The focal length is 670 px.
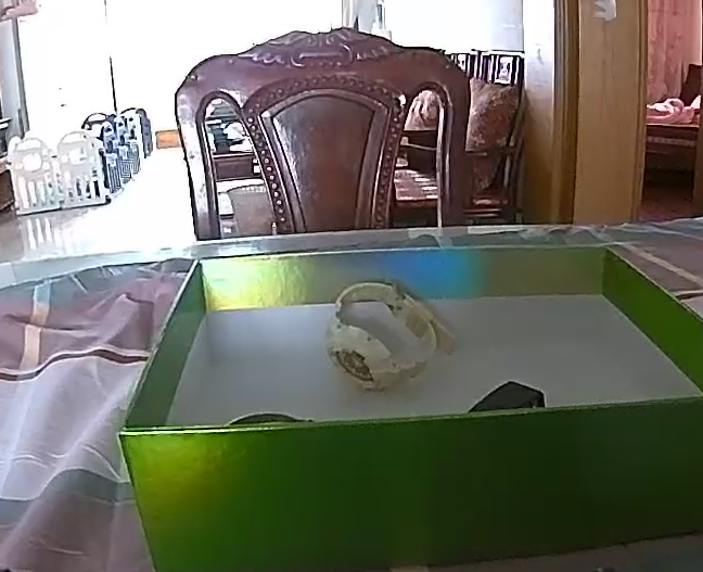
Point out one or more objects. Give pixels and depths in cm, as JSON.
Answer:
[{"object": "wooden chair", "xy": [329, 142], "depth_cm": 100.3}, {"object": "green open box", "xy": [438, 487], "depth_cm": 24.2}, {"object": "cream watch", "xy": [386, 346], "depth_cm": 40.8}]

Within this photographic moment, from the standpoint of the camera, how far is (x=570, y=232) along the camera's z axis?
28.65 inches

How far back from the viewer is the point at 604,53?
6.835ft

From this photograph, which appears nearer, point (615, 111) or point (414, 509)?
point (414, 509)

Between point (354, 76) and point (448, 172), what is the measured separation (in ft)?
0.673

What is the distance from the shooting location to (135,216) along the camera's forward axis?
4.155 meters

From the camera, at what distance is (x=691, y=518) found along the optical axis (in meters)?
0.260

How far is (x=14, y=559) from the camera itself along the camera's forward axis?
0.243 meters

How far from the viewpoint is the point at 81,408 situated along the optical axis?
0.380m

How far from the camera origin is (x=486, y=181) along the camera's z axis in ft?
8.744

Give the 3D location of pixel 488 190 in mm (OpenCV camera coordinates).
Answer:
(557, -396, 2667)

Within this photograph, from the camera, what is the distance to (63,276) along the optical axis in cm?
61.6

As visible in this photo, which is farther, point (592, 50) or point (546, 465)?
point (592, 50)

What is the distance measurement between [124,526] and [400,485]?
136 mm

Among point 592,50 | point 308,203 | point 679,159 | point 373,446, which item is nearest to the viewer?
point 373,446

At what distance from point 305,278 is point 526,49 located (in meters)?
2.272

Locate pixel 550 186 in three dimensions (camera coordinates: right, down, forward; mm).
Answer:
(718, -374, 2332)

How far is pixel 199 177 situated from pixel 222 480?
0.819 metres
